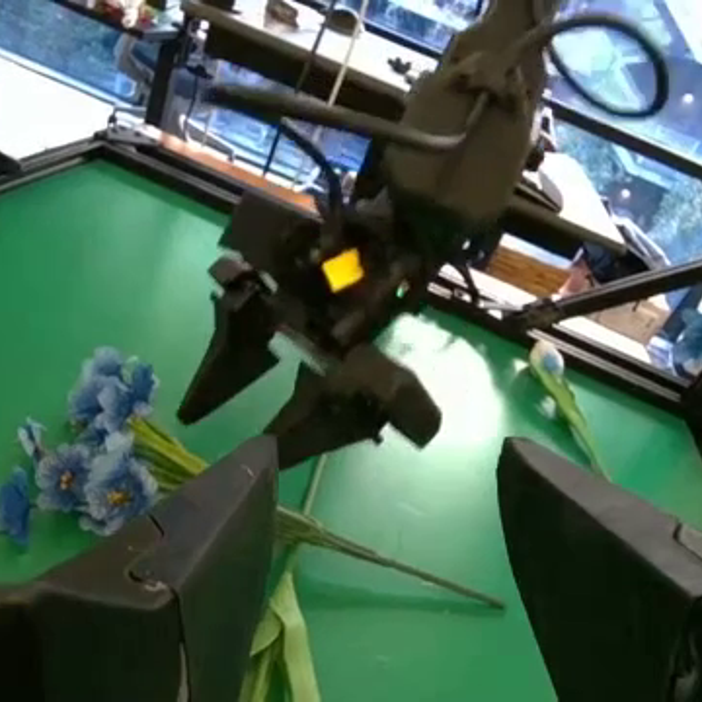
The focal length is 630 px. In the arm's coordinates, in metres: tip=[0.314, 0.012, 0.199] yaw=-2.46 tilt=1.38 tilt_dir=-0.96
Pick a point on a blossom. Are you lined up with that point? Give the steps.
Blossom: pixel (12, 506)
Going straight down, the gripper lands: below the picture
Gap right in the picture ≈ -0.096 m
Gap up in the picture ≈ 0.141 m
Picture right, in the arm's axes = (cos(yaw), sin(yaw)) = (cos(-2.46), sin(-2.46)) = (-0.777, -0.630)
Picture up, in the arm's axes = (-sin(yaw), cos(yaw)) = (0.630, -0.777)
Move = gap right × picture right + gap up × picture up = -0.096 × (-0.777, -0.630) + 0.141 × (0.630, -0.777) = (0.163, -0.049) m
Goal = tip + move = (0.314, 0.012) + (0.163, -0.049) = (0.477, -0.037) m
Length of the move = √(0.163² + (-0.049)²) = 0.170 m
Lined up (within 0.02 m)? 0.170 ≥ 0.02, so no
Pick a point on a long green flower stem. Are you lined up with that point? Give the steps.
Long green flower stem: pixel (174, 465)
Going straight down, the gripper lands: below the picture
Gap right in the picture ≈ -0.026 m
Gap up in the picture ≈ 0.172 m
Picture right, in the arm's axes = (cos(yaw), sin(yaw)) = (cos(-2.46), sin(-2.46)) = (-0.777, -0.630)
Picture up, in the arm's axes = (-sin(yaw), cos(yaw)) = (0.630, -0.777)
Move = gap right × picture right + gap up × picture up = -0.026 × (-0.777, -0.630) + 0.172 × (0.630, -0.777) = (0.129, -0.117) m
Goal = tip + move = (0.314, 0.012) + (0.129, -0.117) = (0.443, -0.105) m
Length of the move = √(0.129² + (-0.117)²) = 0.174 m
Lined up (within 0.02 m)? 0.174 ≥ 0.02, so no
